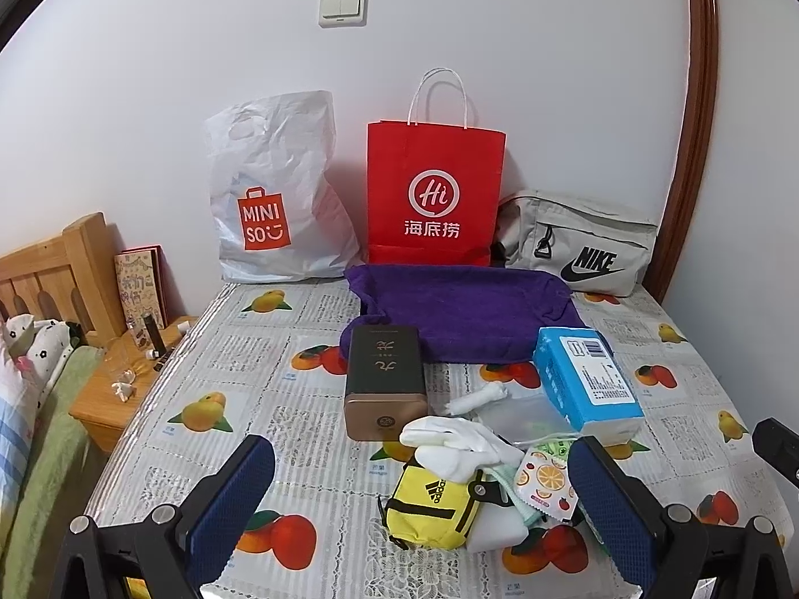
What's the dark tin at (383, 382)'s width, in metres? 0.078 m.
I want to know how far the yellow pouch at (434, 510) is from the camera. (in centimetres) 26.8 cm.
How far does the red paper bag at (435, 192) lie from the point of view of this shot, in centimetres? 55.8 cm.
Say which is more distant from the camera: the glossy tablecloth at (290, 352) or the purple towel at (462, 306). The purple towel.
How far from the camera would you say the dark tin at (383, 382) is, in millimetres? 340 mm.
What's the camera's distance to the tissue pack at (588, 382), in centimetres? 36.3 cm.
